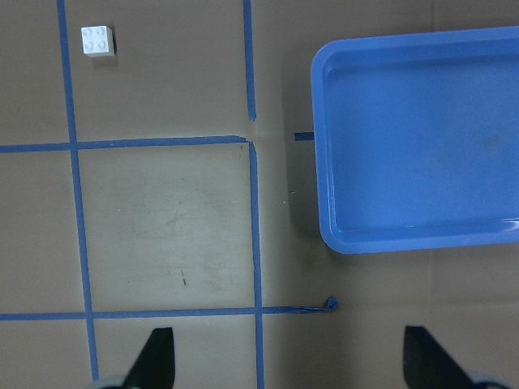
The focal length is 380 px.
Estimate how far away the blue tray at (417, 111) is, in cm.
47.1
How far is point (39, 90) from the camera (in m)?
0.50
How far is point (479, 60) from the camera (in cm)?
48.2
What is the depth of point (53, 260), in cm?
52.8
